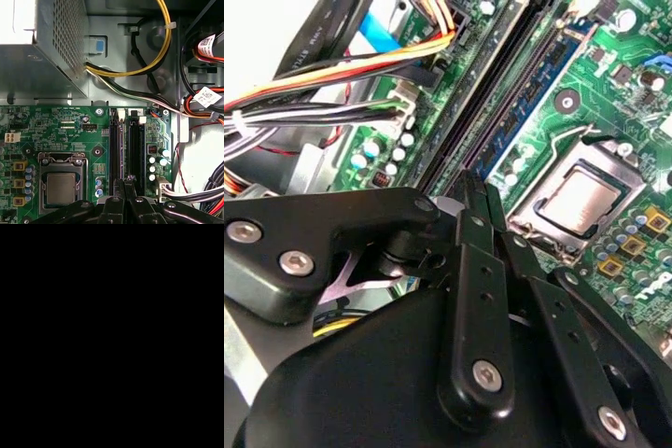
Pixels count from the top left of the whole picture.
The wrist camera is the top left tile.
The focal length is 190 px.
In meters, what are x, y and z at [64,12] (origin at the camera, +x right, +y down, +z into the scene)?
(-0.026, -0.055, 0.102)

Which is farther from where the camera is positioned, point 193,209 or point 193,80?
point 193,80

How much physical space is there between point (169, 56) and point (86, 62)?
9.9 centimetres

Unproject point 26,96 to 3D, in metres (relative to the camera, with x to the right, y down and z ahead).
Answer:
(-0.090, -0.016, 0.194)

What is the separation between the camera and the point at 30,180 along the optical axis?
19.3cm

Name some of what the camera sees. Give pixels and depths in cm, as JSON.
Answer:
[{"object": "processor socket", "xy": [61, 186], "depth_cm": 19.2}]

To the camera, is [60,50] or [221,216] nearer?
[60,50]

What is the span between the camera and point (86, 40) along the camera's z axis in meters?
0.191

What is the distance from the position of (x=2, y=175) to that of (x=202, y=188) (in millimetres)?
224

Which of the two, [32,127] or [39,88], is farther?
[32,127]

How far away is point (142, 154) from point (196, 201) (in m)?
0.063

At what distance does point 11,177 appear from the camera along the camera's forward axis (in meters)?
0.197

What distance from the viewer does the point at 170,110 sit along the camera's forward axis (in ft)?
0.669

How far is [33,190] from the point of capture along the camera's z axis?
194 mm

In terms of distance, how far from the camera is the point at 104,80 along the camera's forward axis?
194 millimetres

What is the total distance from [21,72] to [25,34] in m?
0.041

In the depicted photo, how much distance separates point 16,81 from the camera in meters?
0.121

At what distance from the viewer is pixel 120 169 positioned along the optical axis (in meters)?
0.194
